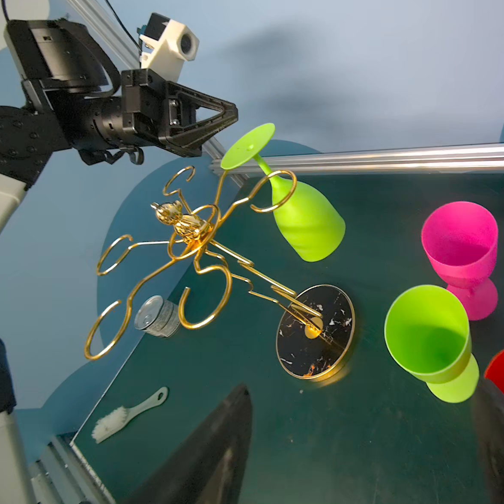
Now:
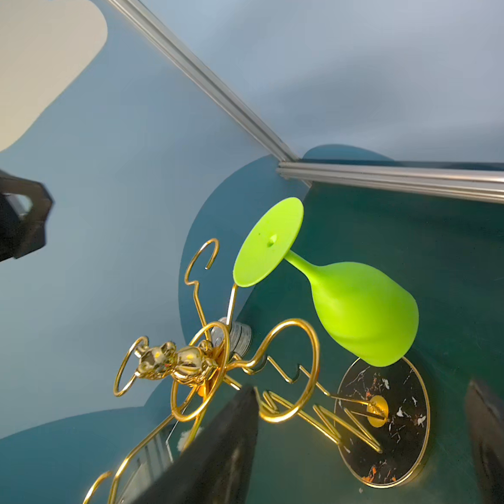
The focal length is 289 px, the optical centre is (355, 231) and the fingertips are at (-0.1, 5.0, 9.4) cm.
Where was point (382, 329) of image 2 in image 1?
[319, 223]
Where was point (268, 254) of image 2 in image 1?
[247, 150]
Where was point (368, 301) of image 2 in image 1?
[312, 199]
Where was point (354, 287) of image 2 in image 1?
[303, 192]
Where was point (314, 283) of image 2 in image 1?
[274, 185]
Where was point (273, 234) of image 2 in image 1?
[251, 144]
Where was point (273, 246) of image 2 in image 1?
[251, 150]
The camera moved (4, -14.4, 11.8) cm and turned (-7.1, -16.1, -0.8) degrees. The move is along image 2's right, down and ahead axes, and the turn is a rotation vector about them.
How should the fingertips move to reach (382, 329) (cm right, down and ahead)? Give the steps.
Match in image 1: (319, 223)
Lens distortion: small
Corrected for the turn = (319, 223) rotated by (7.1, 16.1, 0.8) degrees = (401, 187)
Disparity in y = 187 − 329 = -142 px
Pixels from centre = 187 − 231 = -44 px
Depth = (focal length × move down − pixels from centre × move ahead) / disparity = (289 × (-14.4) − (-44) × 11.8) / (-142) = (-4161.6 − (-519.2)) / (-142) = -3642.4 / (-142) = 25.7 cm
Right of the camera ≈ 2.4 cm
Down from the camera ≈ 8.2 cm
Offset = (right, down, depth) − fingertips = (2.4, 8.2, 25.7) − (-0.1, 5.0, 9.4) = (2.5, 3.2, 16.3) cm
Between the fingers? no
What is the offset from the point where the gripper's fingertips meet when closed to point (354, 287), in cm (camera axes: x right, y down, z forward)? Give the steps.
Match in image 1: (303, 192)
Lens distortion: small
Corrected for the turn = (303, 192) rotated by (7.1, 16.1, 0.8) degrees = (386, 155)
Disparity in y = 155 − 287 = -132 px
Pixels from centre = 155 − 231 = -76 px
Depth = (focal length × move down − pixels from centre × move ahead) / disparity = (289 × (-14.4) − (-76) × 11.8) / (-132) = (-4161.6 − (-896.8)) / (-132) = -3264.8 / (-132) = 24.7 cm
Right of the camera ≈ -0.1 cm
Down from the camera ≈ 4.5 cm
Offset = (right, down, depth) − fingertips = (-0.1, 4.5, 24.7) − (-0.1, 5.0, 9.4) = (0.0, -0.5, 15.3) cm
Between the fingers? no
